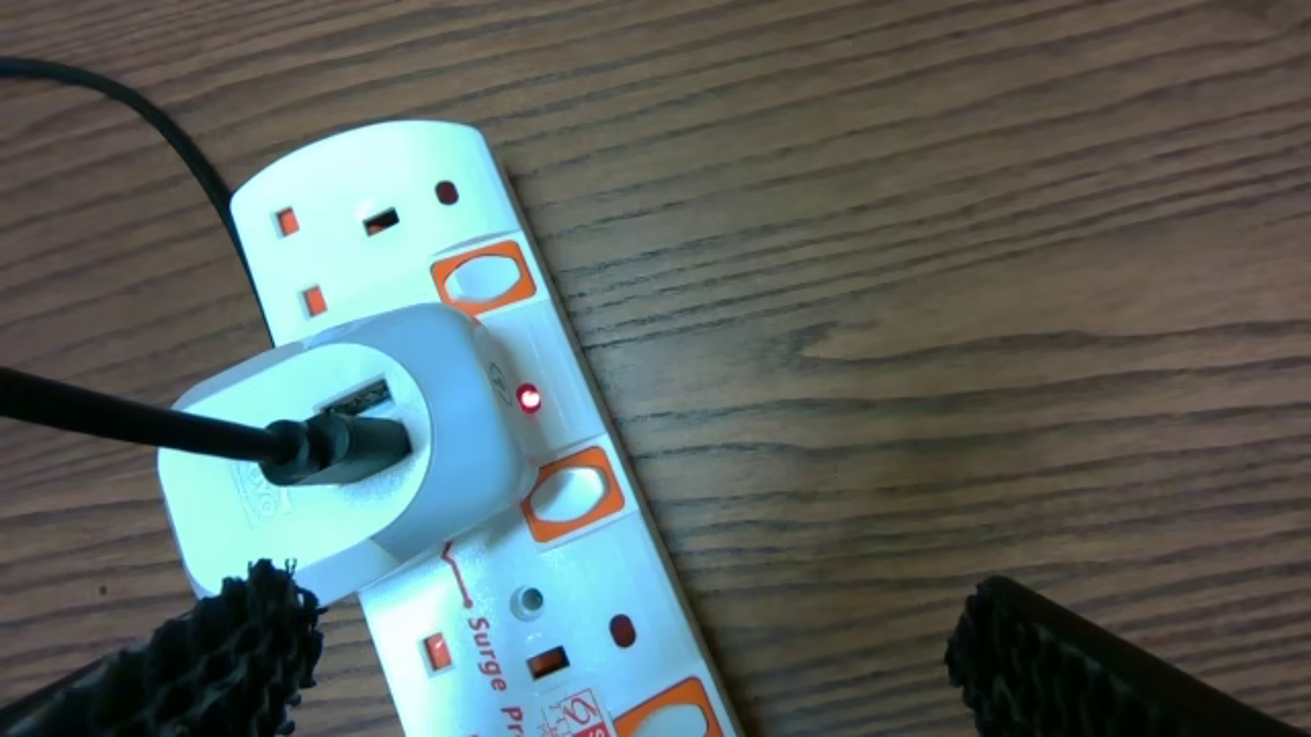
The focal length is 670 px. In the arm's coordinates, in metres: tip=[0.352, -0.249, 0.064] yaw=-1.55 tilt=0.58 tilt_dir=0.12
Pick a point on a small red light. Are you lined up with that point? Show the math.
Small red light: at (529, 396)
Where the gripper would land: (664, 559)
Error right in the image ~ -0.031 m
Error up in the image ~ 0.037 m
Image right, in the arm's axes = (cos(yaw), sin(yaw)) = (cos(-1.55), sin(-1.55)) = (0.021, -1.000)
Image up, in the arm's axes = (-sin(yaw), cos(yaw)) = (1.000, 0.021)
Move = error right * image right + error up * image up = -0.031 * (0.021, -1.000) + 0.037 * (1.000, 0.021) = (0.036, 0.032) m
Goal = tip + move = (0.352, -0.249) + (0.036, 0.032) = (0.388, -0.217) m
Length of the move = sqrt(0.036**2 + 0.032**2) = 0.048 m
Lined up (within 0.02 m)? 0.048 >= 0.02, so no
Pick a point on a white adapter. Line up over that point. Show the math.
White adapter: at (353, 529)
Where the gripper would land: (664, 559)
Error right in the image ~ -0.052 m
Error up in the image ~ 0.009 m
Image right, in the arm's axes = (cos(yaw), sin(yaw)) = (cos(-1.55), sin(-1.55)) = (0.021, -1.000)
Image up, in the arm's axes = (-sin(yaw), cos(yaw)) = (1.000, 0.021)
Move = error right * image right + error up * image up = -0.052 * (0.021, -1.000) + 0.009 * (1.000, 0.021) = (0.008, 0.052) m
Goal = tip + move = (0.352, -0.249) + (0.008, 0.052) = (0.360, -0.197) m
Length of the move = sqrt(0.008**2 + 0.052**2) = 0.053 m
Lined up before the move (within 0.02 m)? 0.053 >= 0.02, so no
